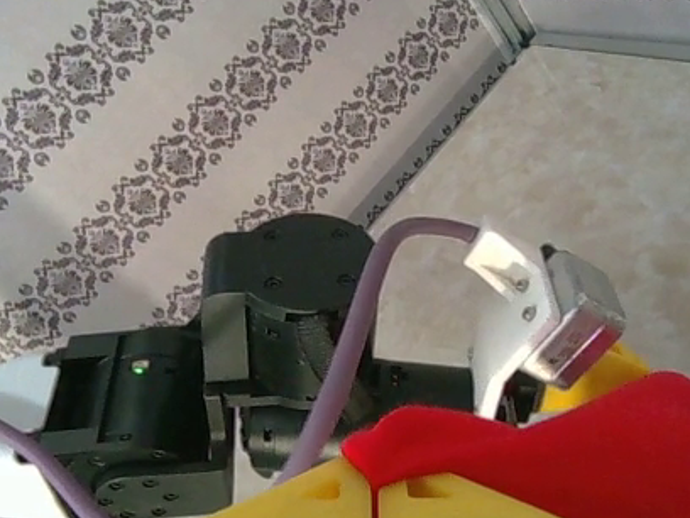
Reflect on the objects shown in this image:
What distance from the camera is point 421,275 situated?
69.3 cm

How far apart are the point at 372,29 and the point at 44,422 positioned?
2.099 feet

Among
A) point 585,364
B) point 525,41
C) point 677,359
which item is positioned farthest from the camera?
point 525,41

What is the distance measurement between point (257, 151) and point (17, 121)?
0.25 metres

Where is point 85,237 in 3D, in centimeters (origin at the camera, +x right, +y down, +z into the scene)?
(-28.1, -2.3, 72.8)

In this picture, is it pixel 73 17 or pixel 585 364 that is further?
pixel 73 17

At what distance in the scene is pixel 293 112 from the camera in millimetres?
788

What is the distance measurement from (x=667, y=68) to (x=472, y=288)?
0.962 ft

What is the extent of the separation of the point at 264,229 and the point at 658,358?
34.2cm

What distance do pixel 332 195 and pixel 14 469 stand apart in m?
0.61

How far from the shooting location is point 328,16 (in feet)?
2.51

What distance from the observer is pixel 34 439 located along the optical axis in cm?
27.5

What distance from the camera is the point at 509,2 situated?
0.83m

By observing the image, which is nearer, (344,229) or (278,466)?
(344,229)

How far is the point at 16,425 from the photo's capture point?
28.3 cm

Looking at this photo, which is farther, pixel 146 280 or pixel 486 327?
pixel 146 280

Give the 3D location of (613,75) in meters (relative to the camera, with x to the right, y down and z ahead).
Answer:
(0.284, -0.194, 0.687)

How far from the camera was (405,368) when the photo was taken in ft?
1.02

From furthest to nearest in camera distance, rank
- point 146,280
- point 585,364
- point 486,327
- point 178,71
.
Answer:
1. point 146,280
2. point 178,71
3. point 486,327
4. point 585,364

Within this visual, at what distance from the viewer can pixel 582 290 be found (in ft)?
0.83

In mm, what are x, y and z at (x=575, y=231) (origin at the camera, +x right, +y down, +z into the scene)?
(210, -25, 597)

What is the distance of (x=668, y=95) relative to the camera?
61.9cm

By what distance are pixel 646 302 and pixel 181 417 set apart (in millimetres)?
378
